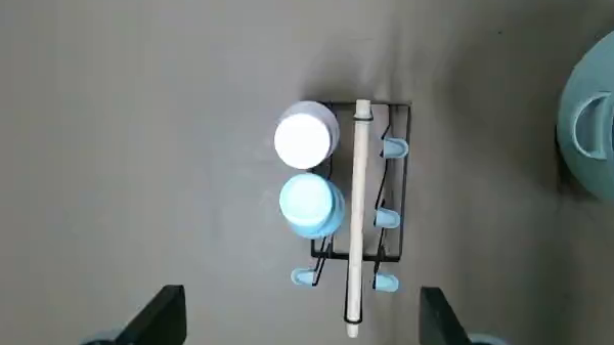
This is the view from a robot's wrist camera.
Prompt: on the wrist cam picture how far up or down is the white cup at (307, 136) from where the fingers aim
(Unit: cm)
Response: up: 4.6 cm

Prompt: What is the remaining forward travel for the fingers to reach the light blue cup at (311, 203) (cm)?
Response: 26.3 cm

Prompt: How far should I advance the hand so its fingertips are level with the white cup at (307, 136) (cm)?
Response: 25.4 cm

Prompt: Check whether the end effector's approach axis comes within 1.5 cm of the light blue cup at (311, 203). Write 1 for yes and 0 for no.
Response: 0

